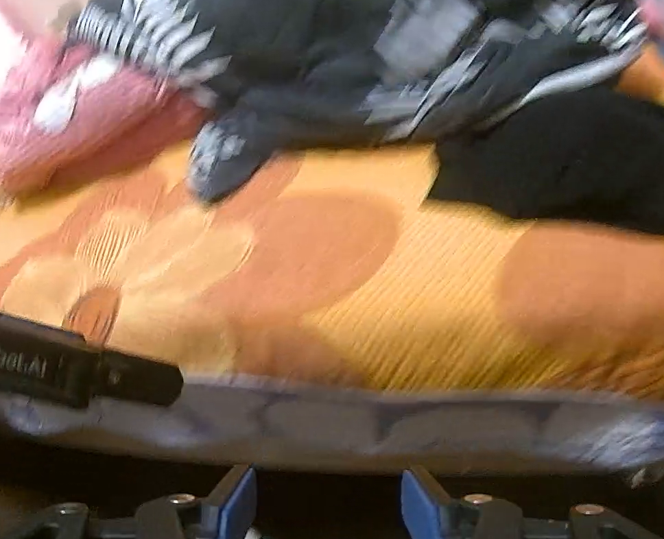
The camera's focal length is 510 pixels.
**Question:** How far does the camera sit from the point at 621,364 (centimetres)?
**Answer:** About 31.5 centimetres.

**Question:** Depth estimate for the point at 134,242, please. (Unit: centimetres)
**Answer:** About 52.5 centimetres.

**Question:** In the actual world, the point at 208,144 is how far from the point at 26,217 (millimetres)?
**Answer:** About 361 millimetres.

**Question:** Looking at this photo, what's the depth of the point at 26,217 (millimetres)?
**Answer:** About 705 millimetres.

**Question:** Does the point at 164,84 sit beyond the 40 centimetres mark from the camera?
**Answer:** Yes.

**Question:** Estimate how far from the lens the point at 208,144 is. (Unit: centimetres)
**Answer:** About 58.1 centimetres.

